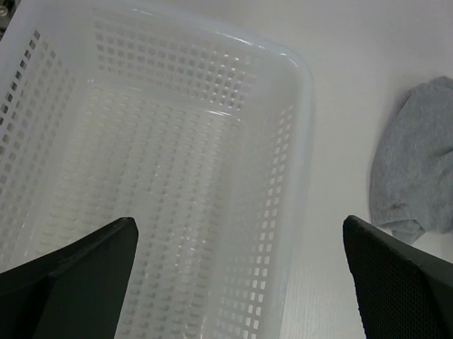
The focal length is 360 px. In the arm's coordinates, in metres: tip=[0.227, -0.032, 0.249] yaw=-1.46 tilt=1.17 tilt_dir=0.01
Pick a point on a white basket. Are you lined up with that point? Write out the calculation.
White basket: at (298, 124)
Where the gripper would land, going straight down: (188, 260)
Offset right in the image ≈ 0.085 m
Offset up in the image ≈ 0.114 m
Image right, in the arm's axes = (cos(yaw), sin(yaw)) = (cos(-1.46), sin(-1.46)) = (0.111, -0.994)
Image up, in the arm's axes = (-sin(yaw), cos(yaw)) = (0.994, 0.111)
Move = offset right · image right + offset up · image up = 0.085 · (0.111, -0.994) + 0.114 · (0.994, 0.111) = (0.123, -0.072) m
Target = tip + move = (0.227, -0.032) + (0.123, -0.072) = (0.350, -0.104) m
Length of the move = √(0.123² + (-0.072)²) = 0.143 m
Lined up (within 0.02 m)? 0.143 ≥ 0.02, so no
